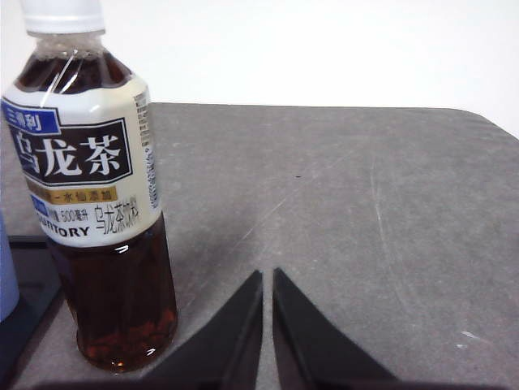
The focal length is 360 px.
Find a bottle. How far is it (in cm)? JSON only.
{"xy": [75, 107], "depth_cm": 14.8}
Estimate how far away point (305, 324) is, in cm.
8.5
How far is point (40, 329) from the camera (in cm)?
25.3
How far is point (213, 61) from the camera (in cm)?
66.0
